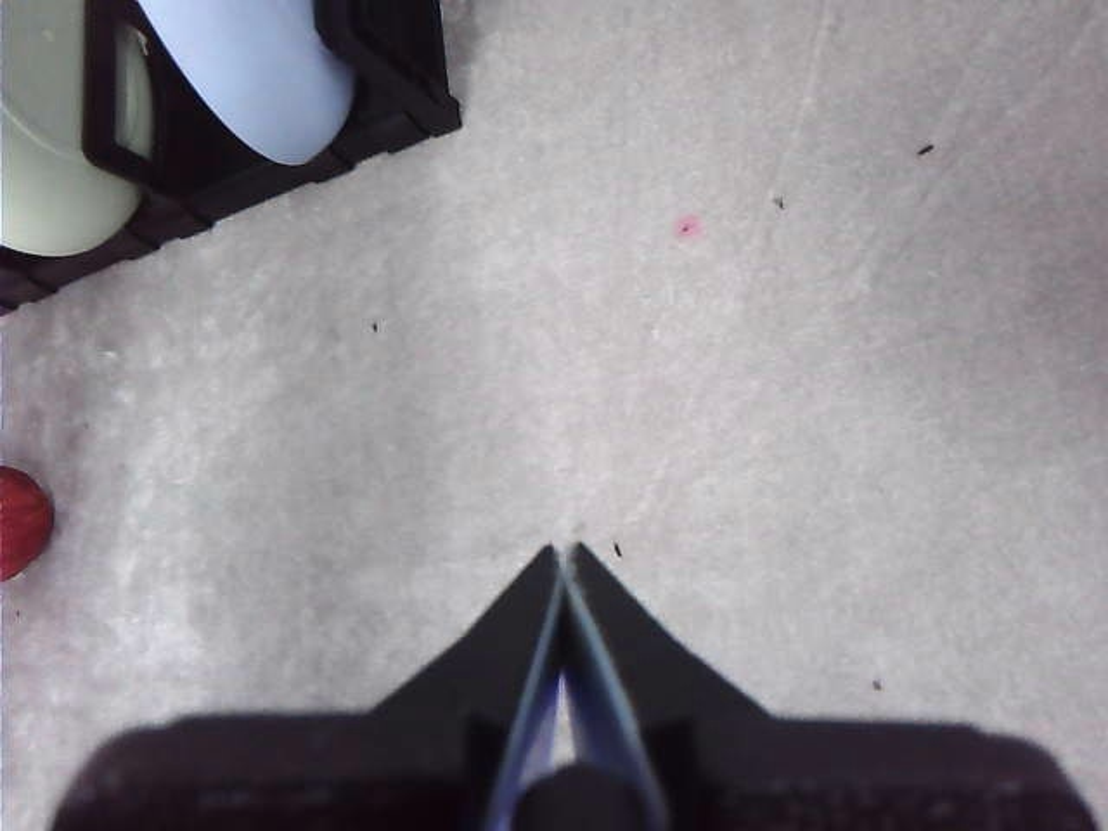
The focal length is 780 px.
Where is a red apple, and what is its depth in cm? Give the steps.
Pixel: (25, 506)
Edge pixels: (26, 475), (26, 565)
Span in pixels = 565 - 475 = 90 px
Real span ≈ 5.3 cm
Distance from the camera = focal length * real span / span in pixels = 780 * 5.3 / 90 = 45.9 cm
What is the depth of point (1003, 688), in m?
0.248
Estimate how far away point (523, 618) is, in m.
0.100
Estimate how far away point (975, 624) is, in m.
0.254
